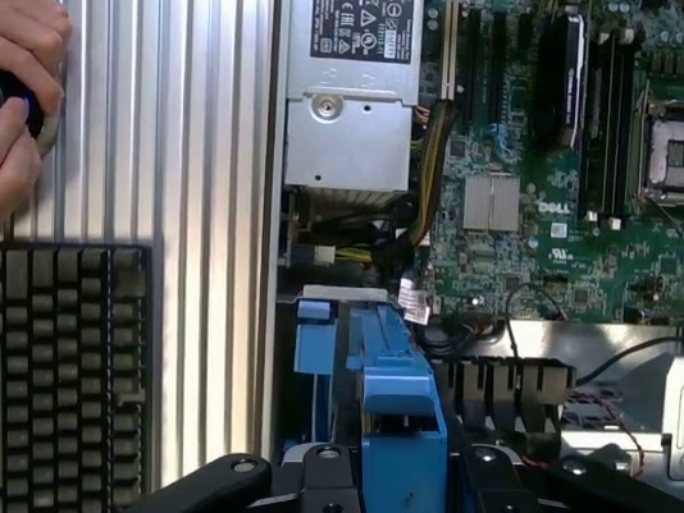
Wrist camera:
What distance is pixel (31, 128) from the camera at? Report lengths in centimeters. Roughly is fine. approx. 39 cm
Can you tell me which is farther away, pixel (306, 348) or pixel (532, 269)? pixel (532, 269)
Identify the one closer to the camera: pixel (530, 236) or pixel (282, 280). pixel (282, 280)
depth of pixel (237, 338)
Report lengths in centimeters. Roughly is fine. approx. 43 cm
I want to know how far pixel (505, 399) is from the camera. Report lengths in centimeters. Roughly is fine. approx. 34 cm
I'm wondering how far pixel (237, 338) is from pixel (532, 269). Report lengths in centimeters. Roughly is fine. approx. 25 cm
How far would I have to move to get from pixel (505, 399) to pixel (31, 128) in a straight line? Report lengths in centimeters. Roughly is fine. approx. 41 cm
